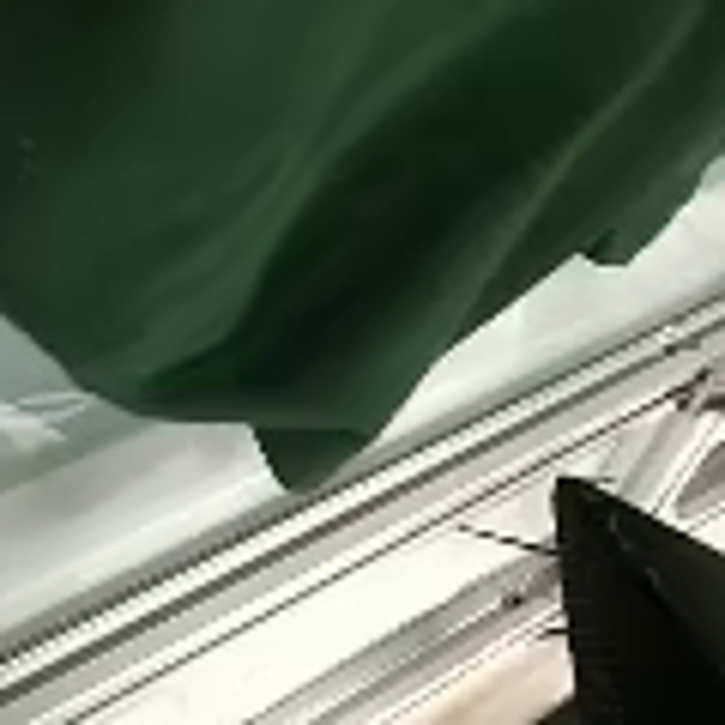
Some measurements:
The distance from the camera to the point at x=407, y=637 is 45.3 centimetres.
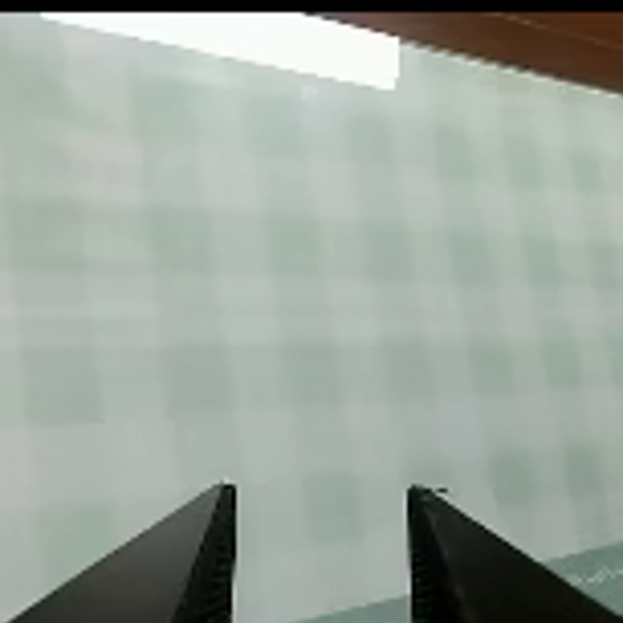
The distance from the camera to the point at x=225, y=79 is 57.9 centimetres.
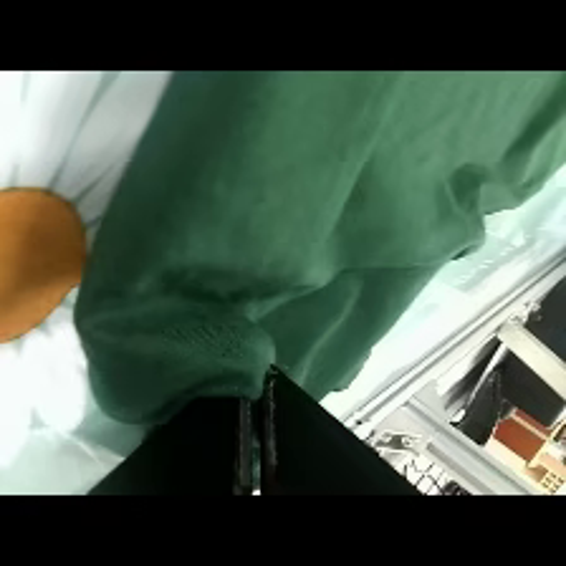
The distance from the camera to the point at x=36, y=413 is 15.6 centimetres.
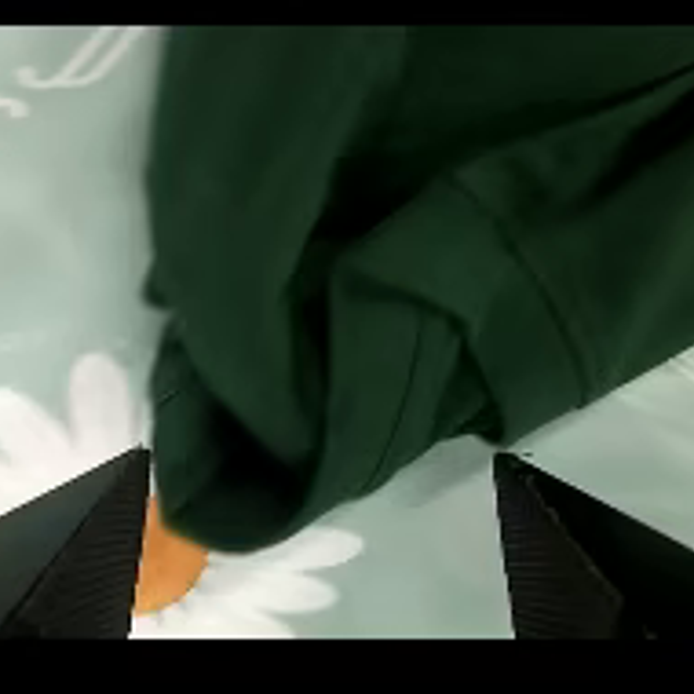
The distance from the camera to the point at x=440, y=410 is 22.5 centimetres.
